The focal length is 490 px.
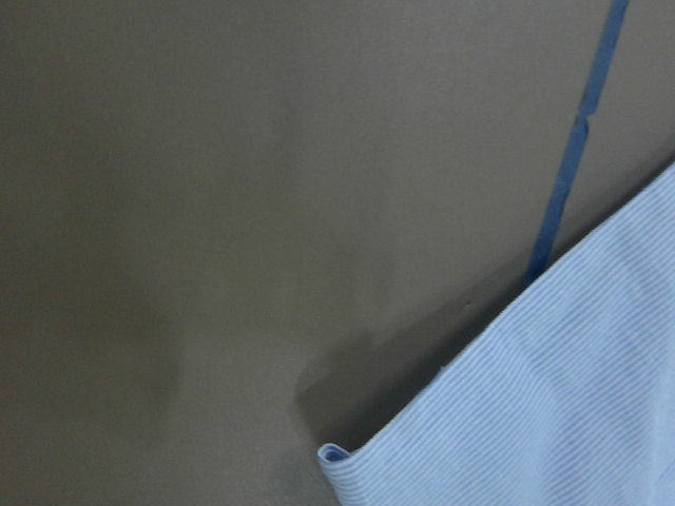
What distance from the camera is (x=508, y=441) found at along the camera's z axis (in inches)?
7.78

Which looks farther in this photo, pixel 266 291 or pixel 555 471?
pixel 555 471

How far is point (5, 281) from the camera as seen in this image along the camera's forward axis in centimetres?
15.4

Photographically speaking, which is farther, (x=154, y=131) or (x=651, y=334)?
(x=651, y=334)

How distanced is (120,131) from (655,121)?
236 mm

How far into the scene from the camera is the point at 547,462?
0.677 ft

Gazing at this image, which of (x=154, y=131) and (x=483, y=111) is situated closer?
(x=154, y=131)

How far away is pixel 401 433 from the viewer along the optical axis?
0.584ft

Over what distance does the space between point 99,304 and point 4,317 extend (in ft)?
0.091

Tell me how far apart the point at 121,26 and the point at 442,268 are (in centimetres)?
14.6

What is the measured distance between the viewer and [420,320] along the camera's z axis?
0.662 feet

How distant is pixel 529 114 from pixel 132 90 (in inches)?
6.28

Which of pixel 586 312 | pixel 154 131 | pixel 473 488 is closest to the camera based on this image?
pixel 154 131

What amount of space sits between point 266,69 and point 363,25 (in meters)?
0.042

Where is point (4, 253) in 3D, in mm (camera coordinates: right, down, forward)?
(-105, -1, 154)

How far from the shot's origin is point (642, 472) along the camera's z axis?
22.1 cm

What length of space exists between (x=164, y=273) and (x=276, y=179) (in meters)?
0.052

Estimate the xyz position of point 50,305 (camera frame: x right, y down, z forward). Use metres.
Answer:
(-0.093, 0.016, 0.159)

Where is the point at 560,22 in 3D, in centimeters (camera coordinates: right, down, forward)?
(9.8, -10.2, 21.5)

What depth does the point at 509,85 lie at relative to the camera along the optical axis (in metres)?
0.209

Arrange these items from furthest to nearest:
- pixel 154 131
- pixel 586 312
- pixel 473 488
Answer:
pixel 586 312 → pixel 473 488 → pixel 154 131

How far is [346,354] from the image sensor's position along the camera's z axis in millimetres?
193

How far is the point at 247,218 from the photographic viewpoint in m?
0.177
